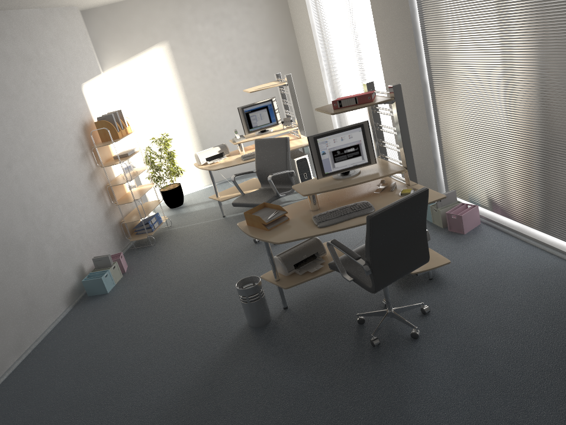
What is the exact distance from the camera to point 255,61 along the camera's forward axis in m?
8.29

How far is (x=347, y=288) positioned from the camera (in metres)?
4.50

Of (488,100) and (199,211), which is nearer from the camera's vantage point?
(488,100)

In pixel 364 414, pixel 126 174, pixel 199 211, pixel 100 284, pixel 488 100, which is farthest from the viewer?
pixel 199 211

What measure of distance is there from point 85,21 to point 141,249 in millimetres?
3415

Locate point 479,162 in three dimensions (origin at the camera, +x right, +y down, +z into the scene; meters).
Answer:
(1.84, -0.47, 4.89)

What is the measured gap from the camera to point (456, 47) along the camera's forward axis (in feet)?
15.2

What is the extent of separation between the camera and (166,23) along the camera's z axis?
25.5 feet

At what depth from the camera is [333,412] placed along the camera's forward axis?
319 centimetres

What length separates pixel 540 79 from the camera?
3819mm

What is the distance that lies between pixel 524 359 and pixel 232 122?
20.3ft

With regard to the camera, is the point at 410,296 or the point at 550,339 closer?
the point at 550,339

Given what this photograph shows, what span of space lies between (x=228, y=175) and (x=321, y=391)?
5669mm

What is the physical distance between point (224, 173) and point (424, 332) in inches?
218

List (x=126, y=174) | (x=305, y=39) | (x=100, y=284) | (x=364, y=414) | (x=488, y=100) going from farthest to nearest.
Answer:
(x=305, y=39) → (x=126, y=174) → (x=100, y=284) → (x=488, y=100) → (x=364, y=414)

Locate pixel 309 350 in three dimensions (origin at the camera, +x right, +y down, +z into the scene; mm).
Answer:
(196, 1005, 3826)

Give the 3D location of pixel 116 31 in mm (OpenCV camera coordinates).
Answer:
(-2397, -2606, 7599)

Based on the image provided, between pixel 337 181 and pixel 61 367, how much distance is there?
2.83 m

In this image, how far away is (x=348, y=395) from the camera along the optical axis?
3295 millimetres

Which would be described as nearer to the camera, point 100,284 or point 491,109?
point 491,109

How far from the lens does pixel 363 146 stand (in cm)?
435

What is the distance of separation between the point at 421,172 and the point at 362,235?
3.62 feet

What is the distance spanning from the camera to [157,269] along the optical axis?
593cm
